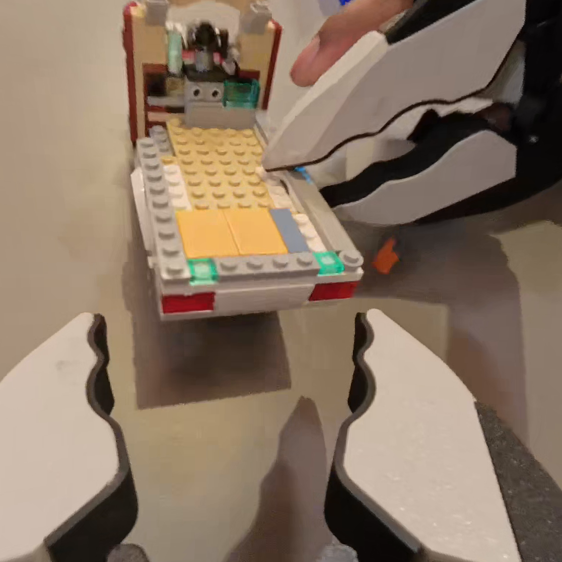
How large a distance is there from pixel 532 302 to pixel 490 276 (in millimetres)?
28

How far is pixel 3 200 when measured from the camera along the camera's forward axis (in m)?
0.19

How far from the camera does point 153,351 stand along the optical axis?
0.548 ft

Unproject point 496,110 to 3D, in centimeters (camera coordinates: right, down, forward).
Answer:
(8.5, -6.6, 18.9)

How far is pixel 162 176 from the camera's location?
153mm

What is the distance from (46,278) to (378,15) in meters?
0.16

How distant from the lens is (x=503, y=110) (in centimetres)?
18.8

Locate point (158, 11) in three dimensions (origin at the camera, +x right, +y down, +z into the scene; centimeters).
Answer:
(-4.7, -9.6, 16.0)

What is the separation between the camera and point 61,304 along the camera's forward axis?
0.17m

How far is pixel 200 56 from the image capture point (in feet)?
0.58

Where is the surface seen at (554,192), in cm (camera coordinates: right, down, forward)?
(18.2, -5.5, 31.4)

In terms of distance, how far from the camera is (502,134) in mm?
174

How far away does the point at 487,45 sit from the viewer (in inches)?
6.02

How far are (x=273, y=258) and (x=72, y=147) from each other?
5.98 inches

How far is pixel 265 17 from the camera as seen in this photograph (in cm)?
17.2
